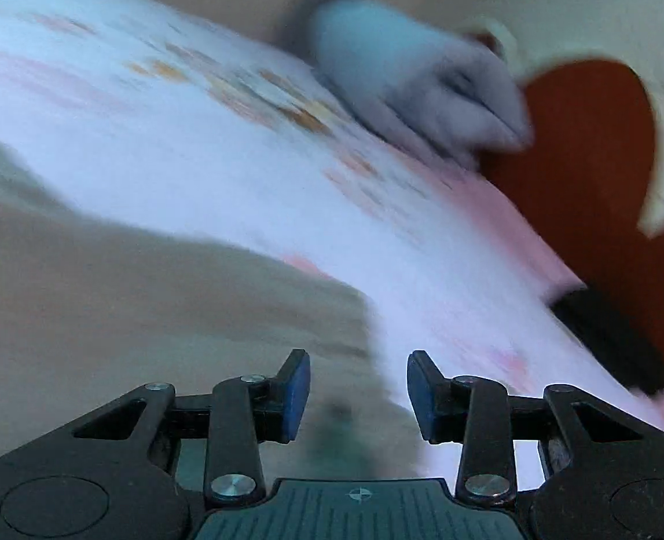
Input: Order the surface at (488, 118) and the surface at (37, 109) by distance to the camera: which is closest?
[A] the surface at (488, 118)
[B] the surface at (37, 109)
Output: B
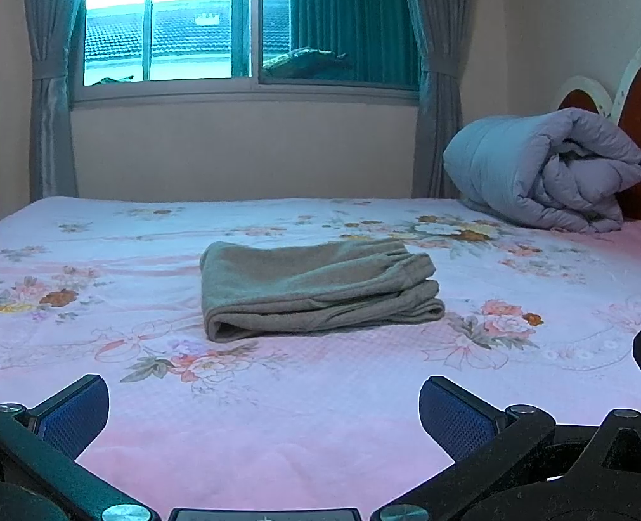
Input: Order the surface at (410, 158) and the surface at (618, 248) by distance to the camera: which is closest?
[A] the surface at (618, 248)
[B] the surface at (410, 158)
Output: A
